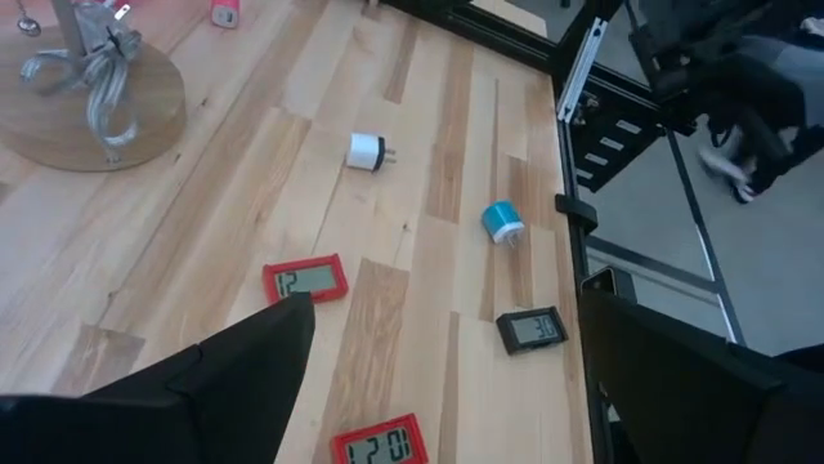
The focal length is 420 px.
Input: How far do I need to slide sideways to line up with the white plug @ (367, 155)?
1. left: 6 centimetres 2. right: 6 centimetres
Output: 1
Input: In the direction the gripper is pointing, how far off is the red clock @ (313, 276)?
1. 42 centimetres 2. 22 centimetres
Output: 2
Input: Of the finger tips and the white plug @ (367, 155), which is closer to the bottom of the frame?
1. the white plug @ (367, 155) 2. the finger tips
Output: 2
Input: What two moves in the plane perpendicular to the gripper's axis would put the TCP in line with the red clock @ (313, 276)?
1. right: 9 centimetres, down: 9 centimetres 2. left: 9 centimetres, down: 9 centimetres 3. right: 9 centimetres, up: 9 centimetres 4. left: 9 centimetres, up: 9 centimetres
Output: 2
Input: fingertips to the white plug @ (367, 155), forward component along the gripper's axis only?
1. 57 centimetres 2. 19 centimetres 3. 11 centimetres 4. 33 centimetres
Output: 4
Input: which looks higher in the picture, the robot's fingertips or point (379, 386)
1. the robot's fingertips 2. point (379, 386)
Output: 1
